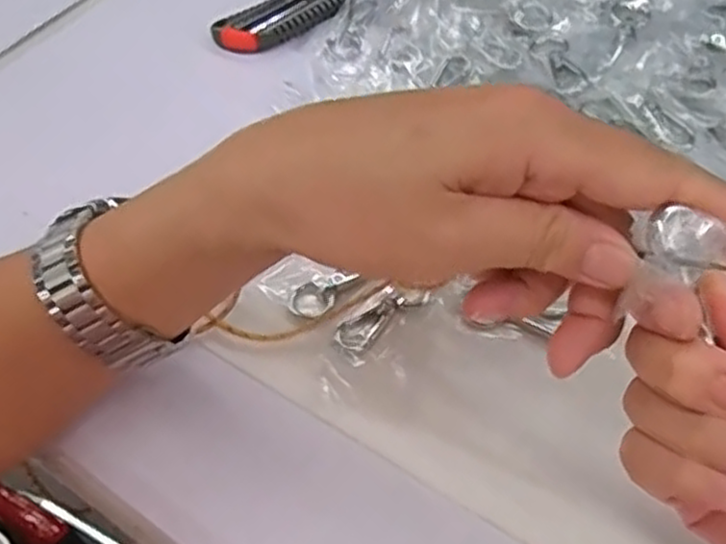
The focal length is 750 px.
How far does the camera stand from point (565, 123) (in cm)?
22.3

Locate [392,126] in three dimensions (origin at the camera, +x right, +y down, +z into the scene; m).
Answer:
(0.009, -0.045, 0.228)

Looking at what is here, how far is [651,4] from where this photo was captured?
427 millimetres

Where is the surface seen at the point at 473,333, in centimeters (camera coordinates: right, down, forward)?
(5.3, 2.9, 35.5)

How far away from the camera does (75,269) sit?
27.4 cm

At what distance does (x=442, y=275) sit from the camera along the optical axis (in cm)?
24.4

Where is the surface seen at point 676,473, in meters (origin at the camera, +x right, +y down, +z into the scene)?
(0.095, 0.061, 0.224)

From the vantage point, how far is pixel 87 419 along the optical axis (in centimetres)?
33.9

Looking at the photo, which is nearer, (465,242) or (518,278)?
(465,242)

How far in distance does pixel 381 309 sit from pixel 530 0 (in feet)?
0.727

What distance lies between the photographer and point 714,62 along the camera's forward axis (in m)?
0.405

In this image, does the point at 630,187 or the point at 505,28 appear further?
the point at 505,28

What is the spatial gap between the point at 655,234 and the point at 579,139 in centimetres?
4.0

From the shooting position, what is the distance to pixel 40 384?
29.1 cm

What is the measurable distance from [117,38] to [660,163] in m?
0.417

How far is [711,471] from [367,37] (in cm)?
34.8

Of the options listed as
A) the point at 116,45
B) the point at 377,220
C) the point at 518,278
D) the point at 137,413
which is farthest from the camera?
the point at 116,45

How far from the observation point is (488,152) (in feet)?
0.727

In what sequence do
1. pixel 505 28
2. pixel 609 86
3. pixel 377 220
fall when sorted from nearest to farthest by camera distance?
pixel 377 220, pixel 609 86, pixel 505 28

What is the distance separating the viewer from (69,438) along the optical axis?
13.40 inches

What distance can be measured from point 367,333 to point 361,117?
0.144 meters

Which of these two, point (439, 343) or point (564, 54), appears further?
point (564, 54)

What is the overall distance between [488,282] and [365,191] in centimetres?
6.9
